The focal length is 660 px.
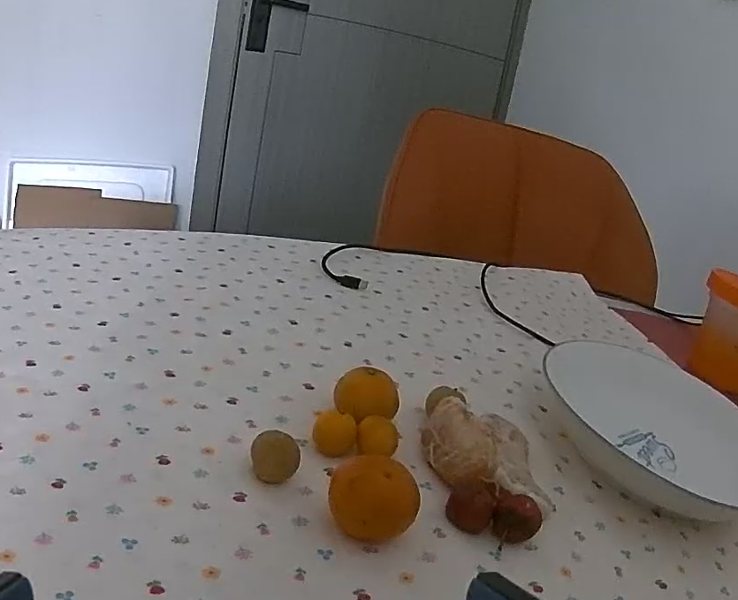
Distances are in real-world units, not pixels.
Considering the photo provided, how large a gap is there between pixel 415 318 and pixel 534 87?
4.936 feet

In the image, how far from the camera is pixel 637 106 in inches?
56.51

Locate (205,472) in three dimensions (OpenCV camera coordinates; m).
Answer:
(-0.083, 0.087, 0.321)

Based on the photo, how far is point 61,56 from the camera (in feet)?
5.094

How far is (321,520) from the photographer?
0.309 metres

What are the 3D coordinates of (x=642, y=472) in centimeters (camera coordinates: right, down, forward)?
(16.6, 9.4, 35.8)

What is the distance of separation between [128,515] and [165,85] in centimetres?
162.6

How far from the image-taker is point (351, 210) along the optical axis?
1.976m

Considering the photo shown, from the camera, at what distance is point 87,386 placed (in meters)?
0.365

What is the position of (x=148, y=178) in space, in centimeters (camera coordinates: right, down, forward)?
(-59.8, -35.3, 175.2)

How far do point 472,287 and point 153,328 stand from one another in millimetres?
359

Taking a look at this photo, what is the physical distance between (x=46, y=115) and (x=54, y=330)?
1.453 m

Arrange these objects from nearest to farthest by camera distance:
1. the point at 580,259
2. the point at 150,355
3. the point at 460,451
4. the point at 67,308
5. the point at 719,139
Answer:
the point at 460,451 → the point at 150,355 → the point at 67,308 → the point at 580,259 → the point at 719,139

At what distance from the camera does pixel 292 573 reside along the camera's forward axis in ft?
0.889

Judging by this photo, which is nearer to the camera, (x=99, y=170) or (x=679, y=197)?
(x=679, y=197)

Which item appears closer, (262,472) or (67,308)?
(262,472)

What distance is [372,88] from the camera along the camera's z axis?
6.055 feet

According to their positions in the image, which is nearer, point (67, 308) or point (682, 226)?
point (67, 308)

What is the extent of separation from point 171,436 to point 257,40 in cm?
158.2

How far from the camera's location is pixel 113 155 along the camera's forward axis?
1.712m

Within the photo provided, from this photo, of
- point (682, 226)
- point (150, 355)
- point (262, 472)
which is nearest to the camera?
point (262, 472)

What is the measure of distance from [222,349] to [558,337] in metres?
0.333

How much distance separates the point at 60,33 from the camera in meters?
1.528
